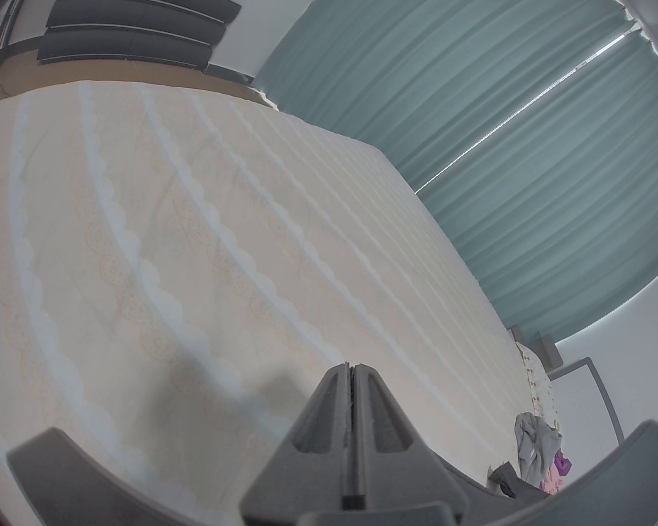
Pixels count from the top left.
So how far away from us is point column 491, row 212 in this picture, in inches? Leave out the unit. 44.6
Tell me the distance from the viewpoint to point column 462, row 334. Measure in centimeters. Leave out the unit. 44.6
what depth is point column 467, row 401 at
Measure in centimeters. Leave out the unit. 30.3
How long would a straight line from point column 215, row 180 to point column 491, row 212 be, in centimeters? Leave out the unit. 150.5
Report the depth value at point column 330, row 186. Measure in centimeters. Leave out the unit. 38.5
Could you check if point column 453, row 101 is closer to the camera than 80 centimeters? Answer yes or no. no
